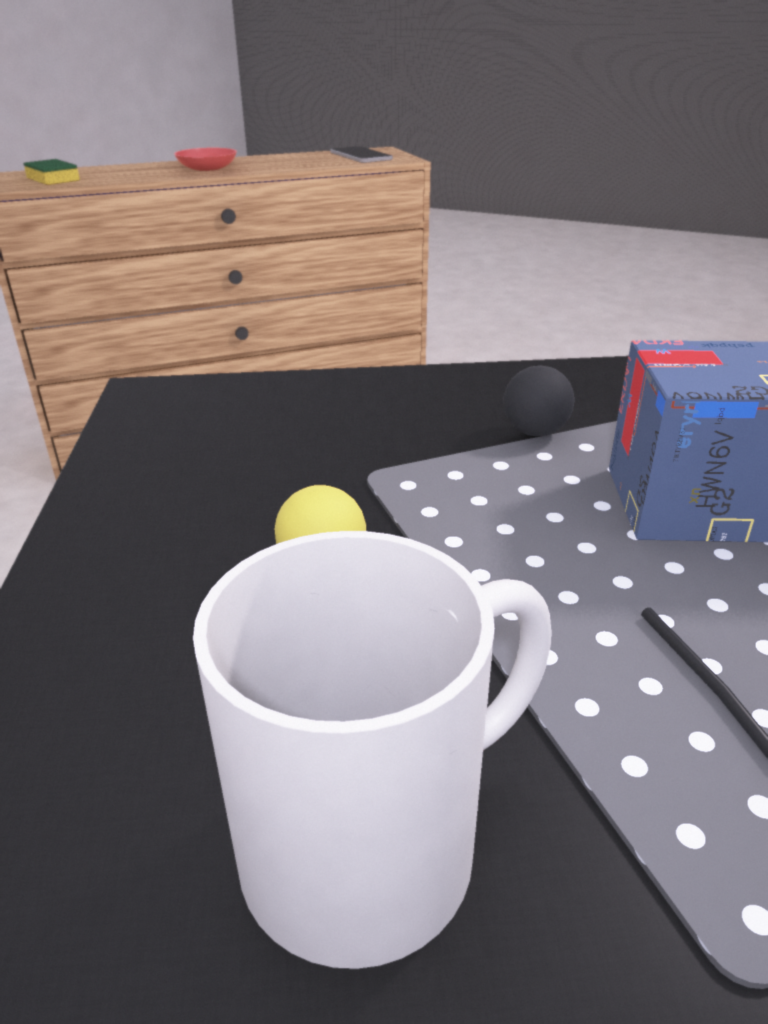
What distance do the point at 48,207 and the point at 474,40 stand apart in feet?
8.98

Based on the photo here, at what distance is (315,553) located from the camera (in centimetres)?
22.5

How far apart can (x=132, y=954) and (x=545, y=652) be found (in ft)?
0.50

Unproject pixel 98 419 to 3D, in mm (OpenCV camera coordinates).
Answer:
(-190, -61, 511)

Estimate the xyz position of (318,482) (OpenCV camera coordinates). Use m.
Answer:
(-0.038, -0.017, 0.440)

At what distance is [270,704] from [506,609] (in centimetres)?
8.1

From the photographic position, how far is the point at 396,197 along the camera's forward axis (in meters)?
1.55

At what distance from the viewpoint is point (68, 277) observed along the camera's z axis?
1.42 metres

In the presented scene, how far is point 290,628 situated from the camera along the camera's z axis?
23.6cm

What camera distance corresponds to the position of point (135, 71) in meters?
3.30

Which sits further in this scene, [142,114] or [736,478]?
[142,114]

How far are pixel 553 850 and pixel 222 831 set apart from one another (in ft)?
0.35

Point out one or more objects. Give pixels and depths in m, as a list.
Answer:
- mug (368, 792): 0.175 m

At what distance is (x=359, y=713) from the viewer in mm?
264

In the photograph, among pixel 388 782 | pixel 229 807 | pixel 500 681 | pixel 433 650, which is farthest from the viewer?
pixel 500 681

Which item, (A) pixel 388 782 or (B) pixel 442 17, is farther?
(B) pixel 442 17

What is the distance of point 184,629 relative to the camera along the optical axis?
0.34 metres

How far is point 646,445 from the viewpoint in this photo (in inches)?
14.59
